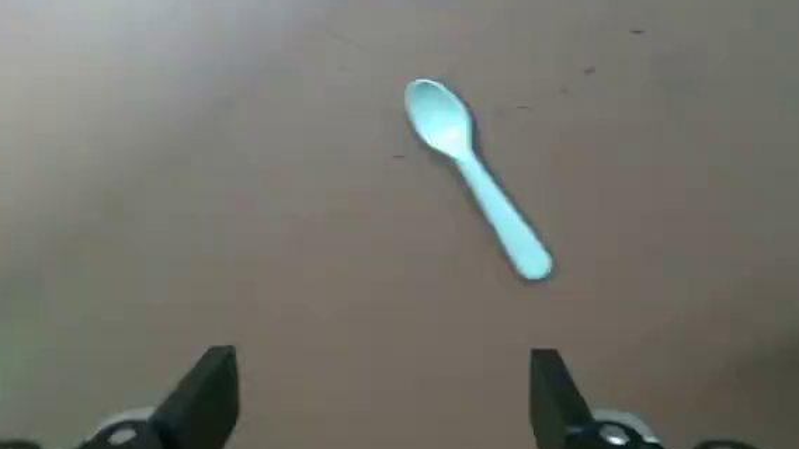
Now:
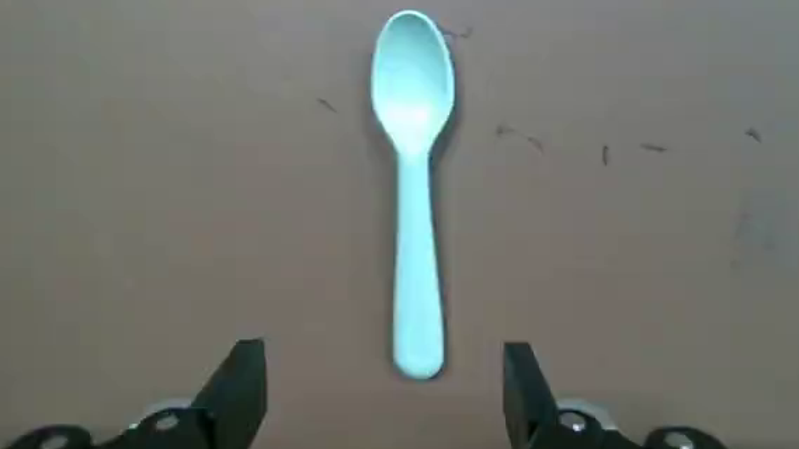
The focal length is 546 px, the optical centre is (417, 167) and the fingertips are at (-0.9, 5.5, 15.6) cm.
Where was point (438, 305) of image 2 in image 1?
[528, 229]
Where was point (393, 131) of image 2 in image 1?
[441, 146]
